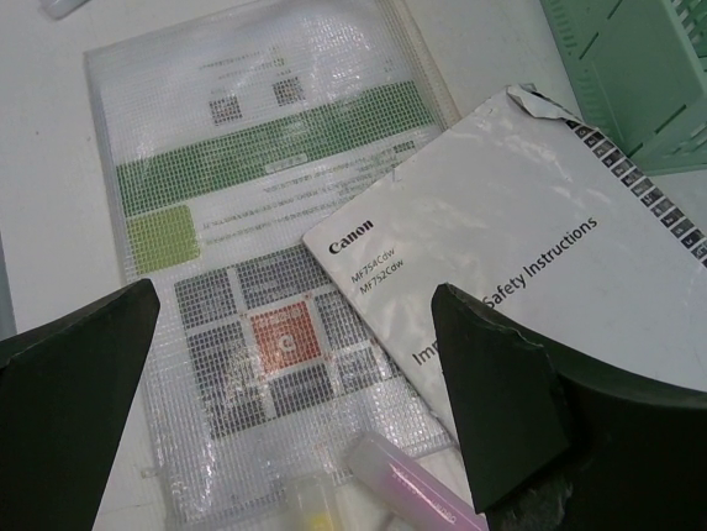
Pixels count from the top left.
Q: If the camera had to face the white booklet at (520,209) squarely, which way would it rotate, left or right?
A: right
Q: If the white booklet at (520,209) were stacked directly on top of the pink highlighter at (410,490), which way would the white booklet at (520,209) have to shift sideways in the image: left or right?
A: left
